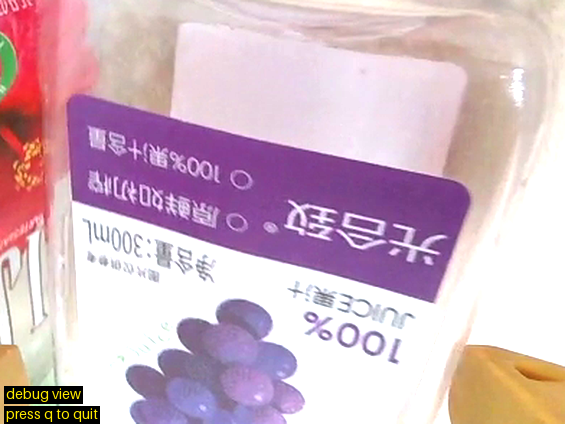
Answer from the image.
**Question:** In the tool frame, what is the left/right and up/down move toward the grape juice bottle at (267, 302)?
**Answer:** right by 0.4 cm, up by 2.1 cm

